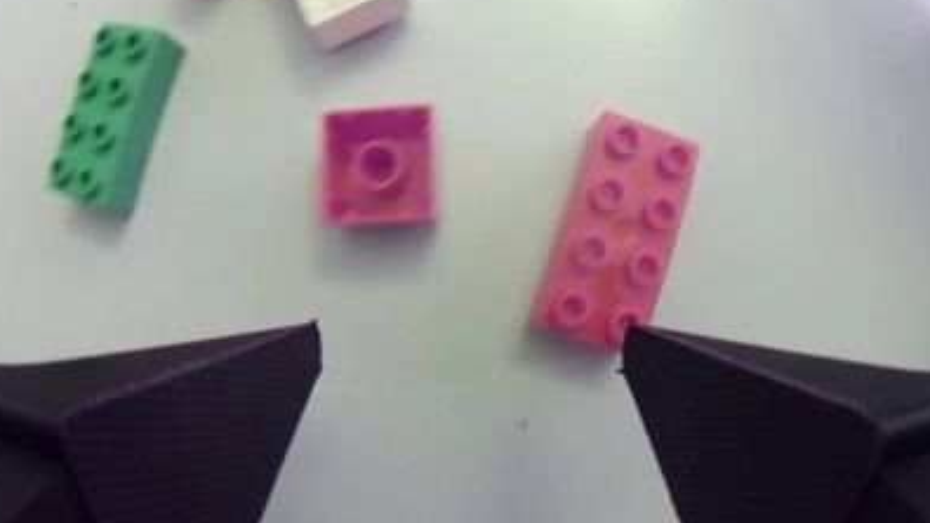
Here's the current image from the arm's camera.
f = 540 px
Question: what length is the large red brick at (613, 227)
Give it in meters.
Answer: 0.064 meters

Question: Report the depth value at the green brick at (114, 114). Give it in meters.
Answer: 0.149 meters

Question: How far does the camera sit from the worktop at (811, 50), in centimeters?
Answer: 16.7 centimeters

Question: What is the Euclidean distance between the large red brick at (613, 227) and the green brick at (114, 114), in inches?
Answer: 6.3 inches

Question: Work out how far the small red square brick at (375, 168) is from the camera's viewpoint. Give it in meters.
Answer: 0.144 meters

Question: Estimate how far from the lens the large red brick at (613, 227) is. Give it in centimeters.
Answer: 14.1 centimeters

